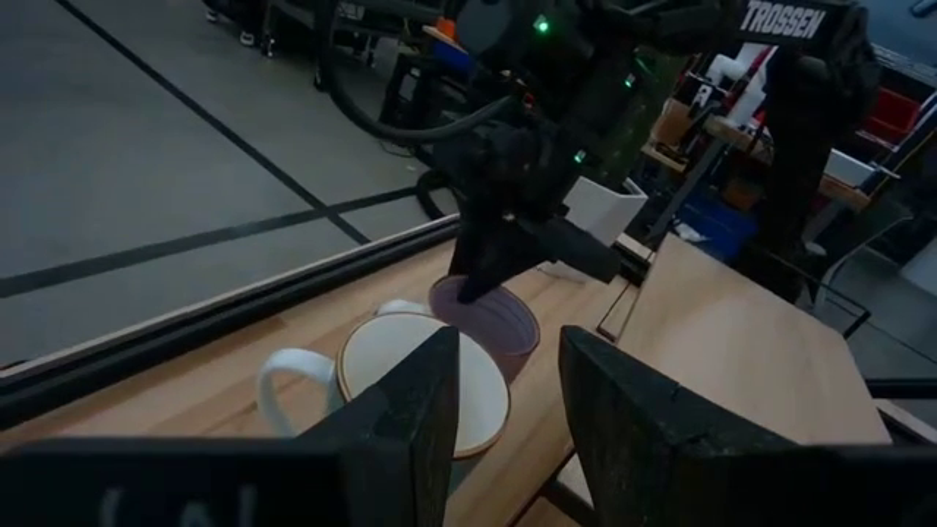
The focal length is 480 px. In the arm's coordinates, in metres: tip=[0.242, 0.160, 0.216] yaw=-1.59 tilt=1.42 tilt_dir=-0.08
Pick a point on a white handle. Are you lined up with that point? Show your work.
White handle: pixel (297, 360)
Going straight down, the gripper lands: below the image
Offset right in the image ≈ -0.060 m
Offset up in the image ≈ 0.100 m
Image right, in the arm's axes = (cos(yaw), sin(yaw)) = (cos(-1.59), sin(-1.59)) = (-0.019, -1.000)
Image up, in the arm's axes = (-sin(yaw), cos(yaw)) = (1.000, -0.019)
Move = offset right × image right + offset up × image up = -0.060 × (-0.019, -1.000) + 0.100 × (1.000, -0.019) = (0.101, 0.058) m
New position = tip + move = (0.242, 0.160) + (0.101, 0.058) = (0.343, 0.218) m
Length of the move = √(0.101² + 0.058²) = 0.116 m
Lined up (within 0.02 m)? 0.116 ≥ 0.02, so no
